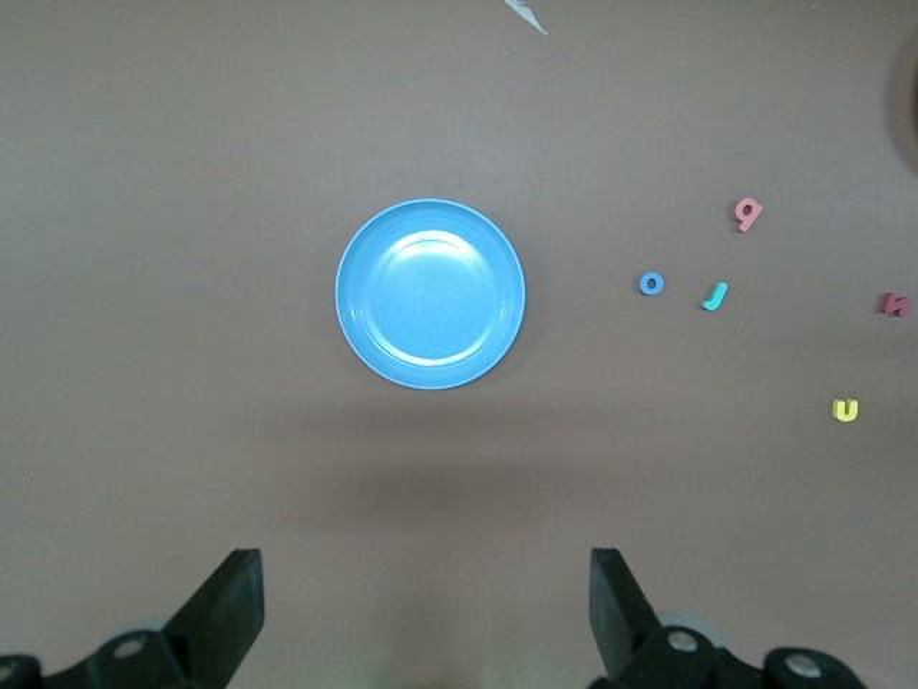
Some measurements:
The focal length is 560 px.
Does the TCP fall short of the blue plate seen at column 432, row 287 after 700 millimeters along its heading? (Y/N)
N.
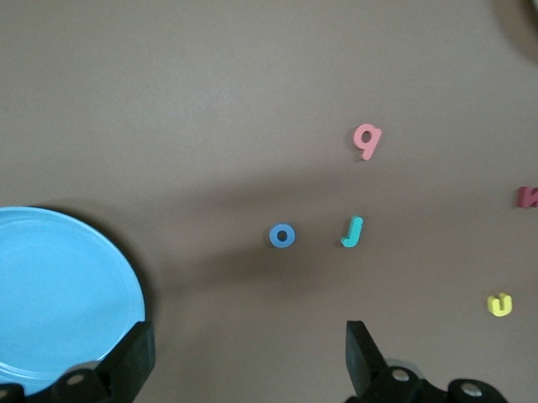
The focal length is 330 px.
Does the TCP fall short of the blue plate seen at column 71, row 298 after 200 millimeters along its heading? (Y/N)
N.
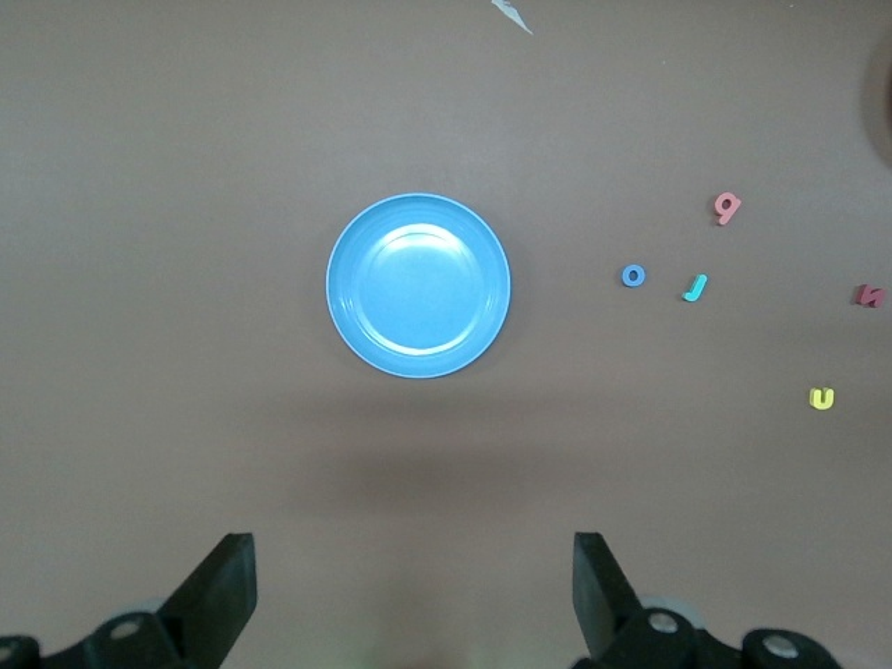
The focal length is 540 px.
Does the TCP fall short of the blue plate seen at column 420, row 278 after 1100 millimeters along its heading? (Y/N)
N.
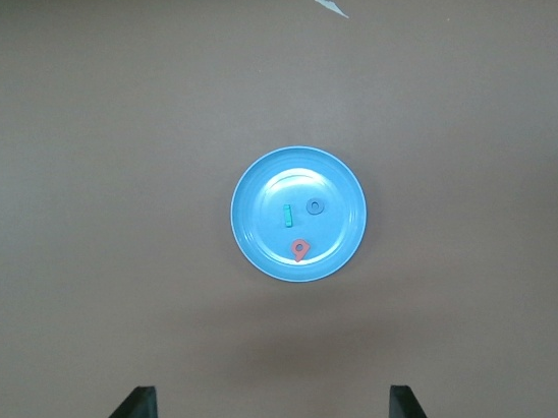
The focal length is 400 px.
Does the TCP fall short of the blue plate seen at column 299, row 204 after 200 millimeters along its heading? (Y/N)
Y.
